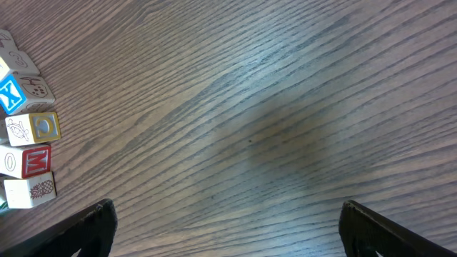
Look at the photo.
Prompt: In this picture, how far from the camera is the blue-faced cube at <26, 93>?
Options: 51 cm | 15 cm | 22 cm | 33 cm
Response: 22 cm

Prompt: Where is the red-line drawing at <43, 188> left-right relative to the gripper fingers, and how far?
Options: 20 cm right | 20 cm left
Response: 20 cm left

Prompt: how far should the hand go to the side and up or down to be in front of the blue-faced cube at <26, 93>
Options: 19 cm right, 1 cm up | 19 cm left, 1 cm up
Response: 19 cm left, 1 cm up

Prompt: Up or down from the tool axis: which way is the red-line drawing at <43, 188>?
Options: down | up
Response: down

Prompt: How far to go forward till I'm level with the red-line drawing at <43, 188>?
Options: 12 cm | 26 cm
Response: 12 cm

